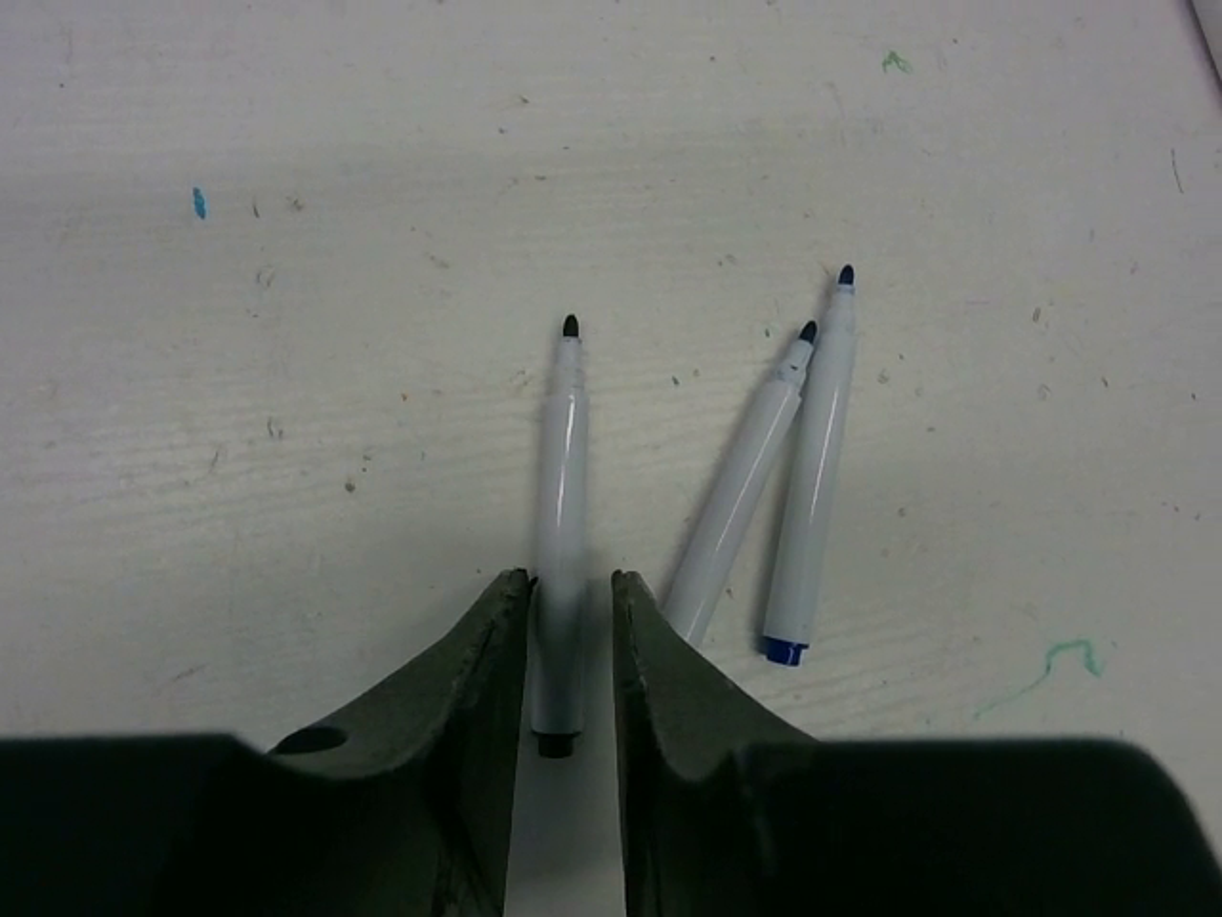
Question: What is the maximum extent of the thin white plastic pen barrel at x=558, y=705?
Answer: 8.9 centimeters end to end.

Question: how far away is the thin white plastic pen barrel at x=558, y=705 from the camera in this shot
Answer: I'd say 14.9 centimeters.

